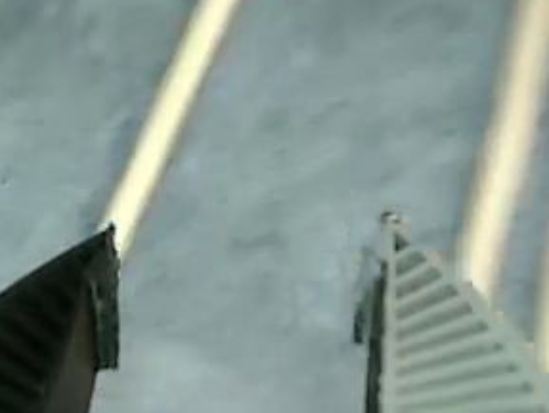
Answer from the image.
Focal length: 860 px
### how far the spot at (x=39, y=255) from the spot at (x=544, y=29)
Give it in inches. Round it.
Estimated: 4 inches.

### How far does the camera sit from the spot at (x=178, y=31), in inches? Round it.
Maybe 6 inches.

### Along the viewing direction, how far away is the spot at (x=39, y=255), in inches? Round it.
7 inches, roughly.

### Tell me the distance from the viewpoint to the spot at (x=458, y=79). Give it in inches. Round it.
The camera is 7 inches from the spot at (x=458, y=79).

